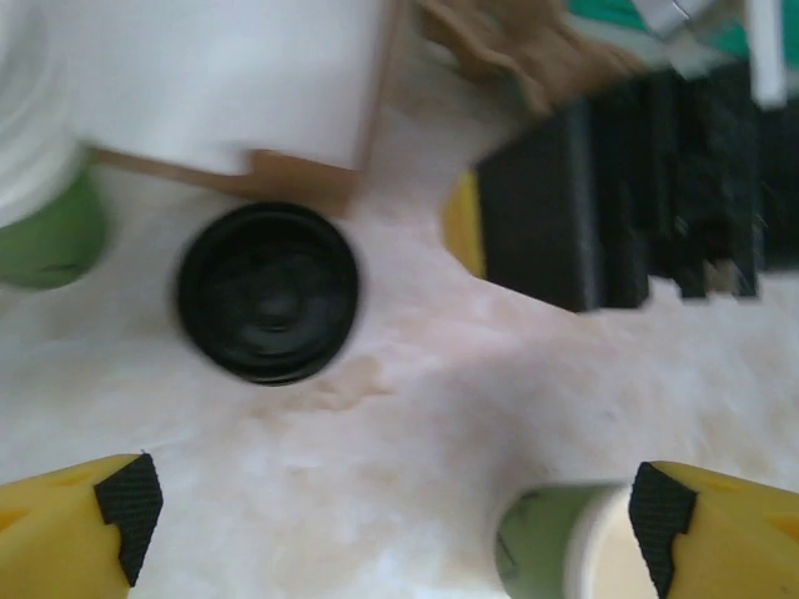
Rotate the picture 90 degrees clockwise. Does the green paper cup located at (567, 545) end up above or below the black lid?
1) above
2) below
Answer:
2
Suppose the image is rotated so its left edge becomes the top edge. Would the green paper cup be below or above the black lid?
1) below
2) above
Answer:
1
